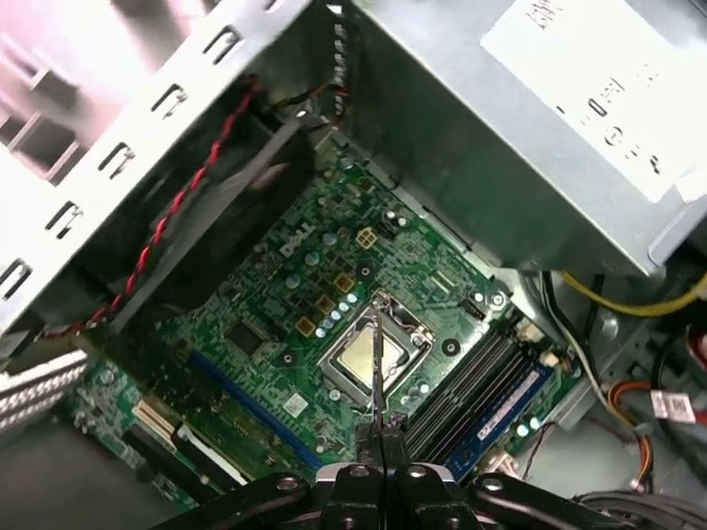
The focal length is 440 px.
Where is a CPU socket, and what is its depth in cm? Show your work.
Location: (347, 361)
Edges: (342, 392), (410, 314)
Apparent span = √((410 − 342)² + (392 − 314)²) = 103 px
Actual span ≈ 6.6 cm
Depth = focal length × actual span / apparent span = 440 × 6.6 / 103 = 28.2 cm
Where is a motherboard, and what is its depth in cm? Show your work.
Location: (263, 369)
Edges: (221, 456), (466, 259)
Apparent span = √((466 − 221)² + (456 − 259)²) = 314 px
Actual span ≈ 18.5 cm
Depth = focal length × actual span / apparent span = 440 × 18.5 / 314 = 25.9 cm
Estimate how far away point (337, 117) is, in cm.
23.4
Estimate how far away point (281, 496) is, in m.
0.100
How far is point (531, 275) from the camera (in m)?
0.295
